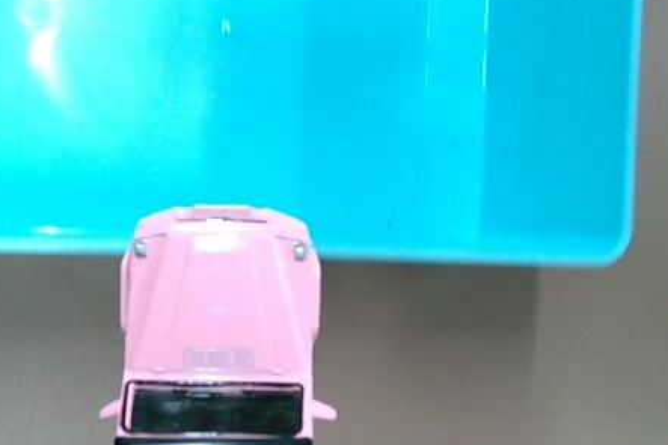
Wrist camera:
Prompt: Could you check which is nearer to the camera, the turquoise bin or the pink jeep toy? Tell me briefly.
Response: The pink jeep toy is closer.

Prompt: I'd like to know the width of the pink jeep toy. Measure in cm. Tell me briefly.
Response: The pink jeep toy: about 5.1 centimetres.

